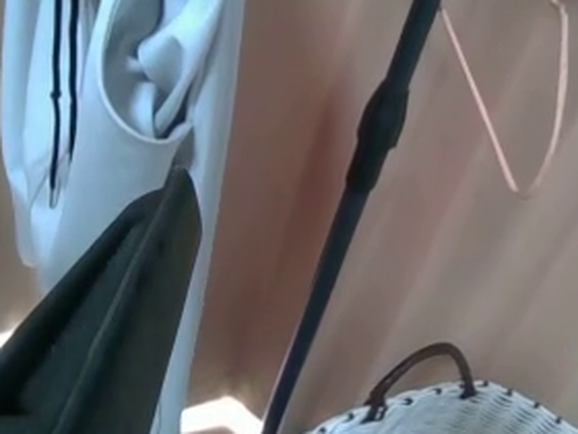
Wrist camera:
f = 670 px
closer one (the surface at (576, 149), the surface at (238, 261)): The surface at (576, 149).
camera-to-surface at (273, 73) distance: 77.9 centimeters.
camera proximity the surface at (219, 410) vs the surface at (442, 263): The surface at (442, 263).
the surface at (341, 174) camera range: 83.8 centimeters.
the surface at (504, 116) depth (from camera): 69.7 centimeters.
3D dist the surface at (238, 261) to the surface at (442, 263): 30.1 centimeters.
